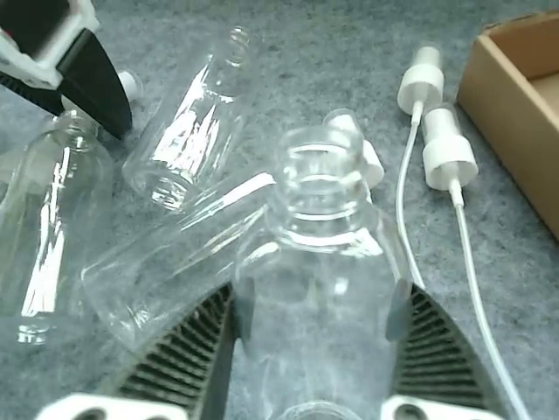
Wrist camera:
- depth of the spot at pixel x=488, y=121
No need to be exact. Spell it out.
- twenty centimetres
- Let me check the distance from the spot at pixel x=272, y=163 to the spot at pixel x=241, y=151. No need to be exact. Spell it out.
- two centimetres
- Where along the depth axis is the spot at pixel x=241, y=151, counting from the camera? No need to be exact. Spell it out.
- twenty-two centimetres
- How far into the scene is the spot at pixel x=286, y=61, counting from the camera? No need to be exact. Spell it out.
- twenty-five centimetres
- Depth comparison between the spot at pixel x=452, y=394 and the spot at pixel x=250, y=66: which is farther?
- the spot at pixel x=250, y=66
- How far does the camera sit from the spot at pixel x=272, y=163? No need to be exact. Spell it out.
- twenty-one centimetres
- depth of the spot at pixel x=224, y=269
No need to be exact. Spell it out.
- eighteen centimetres
